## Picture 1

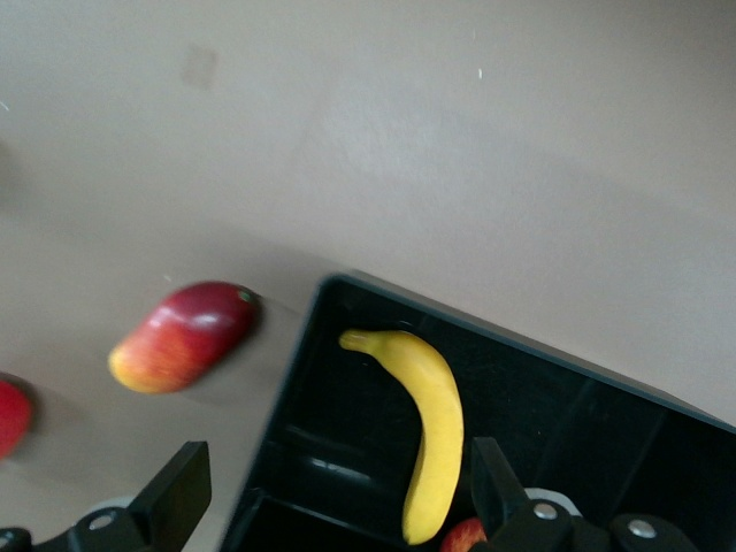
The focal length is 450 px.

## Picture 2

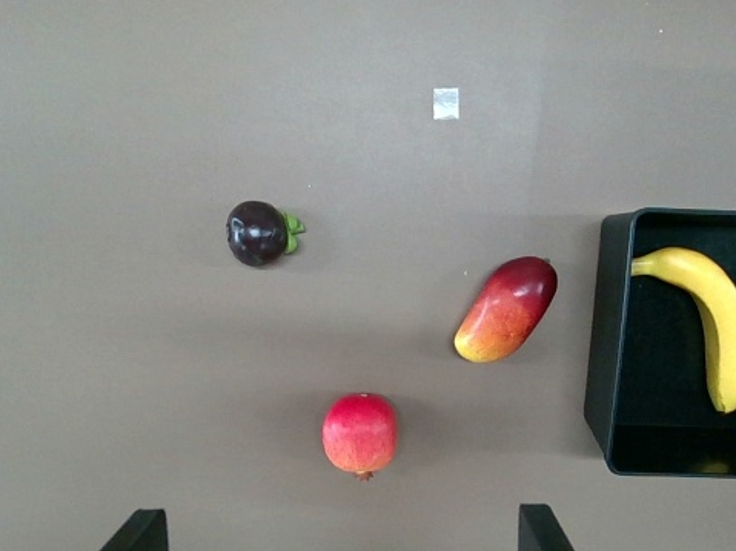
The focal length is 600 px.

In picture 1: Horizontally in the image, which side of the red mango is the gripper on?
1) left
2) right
2
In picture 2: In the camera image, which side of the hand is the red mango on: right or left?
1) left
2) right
2
